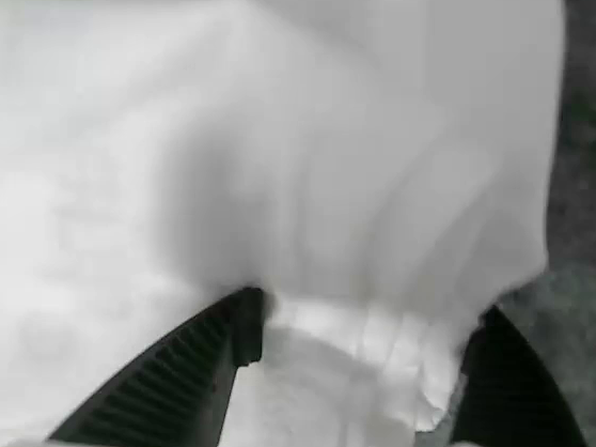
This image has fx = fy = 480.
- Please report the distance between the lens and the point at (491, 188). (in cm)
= 10.6
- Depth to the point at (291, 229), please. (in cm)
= 11.6
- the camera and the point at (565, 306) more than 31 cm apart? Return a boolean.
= False
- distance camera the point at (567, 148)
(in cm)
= 10.7
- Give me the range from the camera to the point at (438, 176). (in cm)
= 10.6
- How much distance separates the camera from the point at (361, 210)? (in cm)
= 11.1
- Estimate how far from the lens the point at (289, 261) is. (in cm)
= 11.9
